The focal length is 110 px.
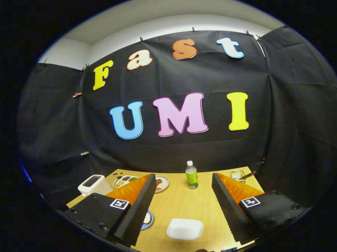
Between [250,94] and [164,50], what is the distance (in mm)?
832

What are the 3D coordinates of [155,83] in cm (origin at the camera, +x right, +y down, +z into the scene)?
(-11.1, -38.1, 83.4)

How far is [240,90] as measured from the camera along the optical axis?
706mm

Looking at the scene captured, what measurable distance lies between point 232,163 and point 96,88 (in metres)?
1.540

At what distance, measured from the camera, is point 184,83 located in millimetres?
788

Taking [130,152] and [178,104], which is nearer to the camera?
[178,104]

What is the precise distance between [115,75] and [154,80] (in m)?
0.440

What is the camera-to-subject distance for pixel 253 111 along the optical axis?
0.701 m

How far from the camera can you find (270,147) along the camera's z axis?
2.223 feet

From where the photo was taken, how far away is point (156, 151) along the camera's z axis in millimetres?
881

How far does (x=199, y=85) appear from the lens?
768mm

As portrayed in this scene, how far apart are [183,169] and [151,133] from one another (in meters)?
0.413

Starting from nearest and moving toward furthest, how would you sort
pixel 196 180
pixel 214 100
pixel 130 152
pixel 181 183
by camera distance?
pixel 196 180
pixel 181 183
pixel 214 100
pixel 130 152

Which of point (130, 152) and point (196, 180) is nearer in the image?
point (196, 180)

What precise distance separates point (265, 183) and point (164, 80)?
1.436 metres

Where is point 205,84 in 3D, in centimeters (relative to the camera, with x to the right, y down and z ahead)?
(26.1, -34.9, 75.7)

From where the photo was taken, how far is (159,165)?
0.890 metres

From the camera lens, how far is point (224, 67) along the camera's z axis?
713 mm

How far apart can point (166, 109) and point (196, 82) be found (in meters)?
0.318

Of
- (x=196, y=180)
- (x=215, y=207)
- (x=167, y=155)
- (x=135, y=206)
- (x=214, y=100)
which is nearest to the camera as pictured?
(x=135, y=206)

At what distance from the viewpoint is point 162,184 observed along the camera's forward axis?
2.212 feet

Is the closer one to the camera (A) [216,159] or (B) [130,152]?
(A) [216,159]

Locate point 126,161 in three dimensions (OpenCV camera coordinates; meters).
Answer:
(-0.400, 0.376, 0.984)
